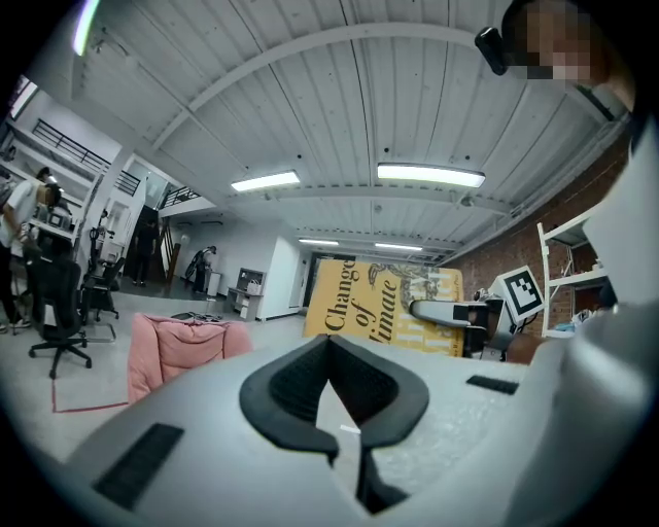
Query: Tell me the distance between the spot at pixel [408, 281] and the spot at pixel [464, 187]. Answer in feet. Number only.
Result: 9.0
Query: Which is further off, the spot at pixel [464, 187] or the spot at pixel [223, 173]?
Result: spot at pixel [223, 173]
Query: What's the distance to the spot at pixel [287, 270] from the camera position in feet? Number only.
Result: 15.5
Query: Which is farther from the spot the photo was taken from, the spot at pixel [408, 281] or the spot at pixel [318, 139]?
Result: spot at pixel [318, 139]
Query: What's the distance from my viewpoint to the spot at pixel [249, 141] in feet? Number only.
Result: 5.6
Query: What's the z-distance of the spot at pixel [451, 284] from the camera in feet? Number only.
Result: 0.7
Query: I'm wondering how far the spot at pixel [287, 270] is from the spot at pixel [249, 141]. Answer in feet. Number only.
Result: 11.7
